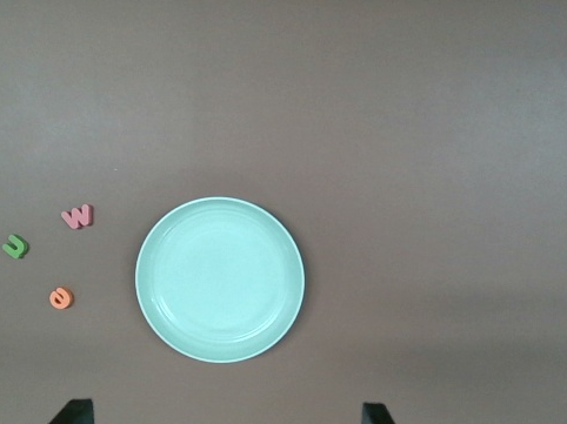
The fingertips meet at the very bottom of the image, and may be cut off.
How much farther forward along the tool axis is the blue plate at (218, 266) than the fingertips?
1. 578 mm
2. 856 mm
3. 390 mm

3.

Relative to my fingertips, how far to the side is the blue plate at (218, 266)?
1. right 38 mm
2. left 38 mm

2.

